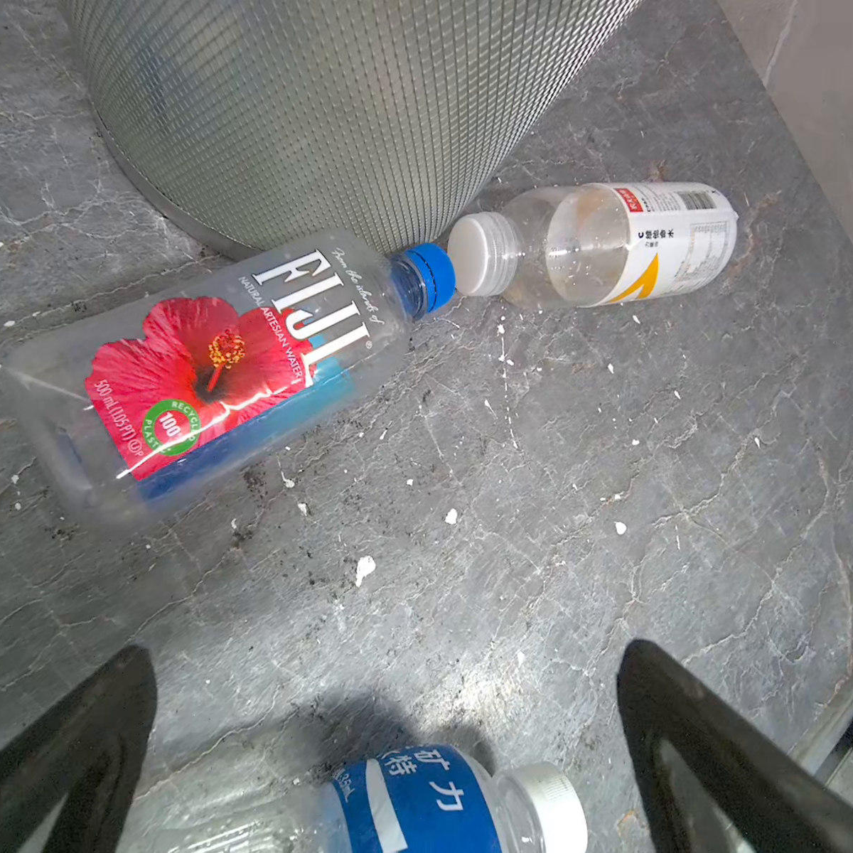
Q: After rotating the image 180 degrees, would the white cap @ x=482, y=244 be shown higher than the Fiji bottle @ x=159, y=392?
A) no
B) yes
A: A
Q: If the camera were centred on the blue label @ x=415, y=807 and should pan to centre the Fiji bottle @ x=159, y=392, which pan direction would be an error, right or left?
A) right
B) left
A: A
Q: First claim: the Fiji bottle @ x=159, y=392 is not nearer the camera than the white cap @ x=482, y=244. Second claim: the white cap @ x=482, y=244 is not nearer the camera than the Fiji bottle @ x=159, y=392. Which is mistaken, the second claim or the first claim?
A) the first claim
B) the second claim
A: A
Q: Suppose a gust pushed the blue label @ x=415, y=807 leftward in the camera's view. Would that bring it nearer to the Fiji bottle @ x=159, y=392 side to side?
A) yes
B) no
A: A
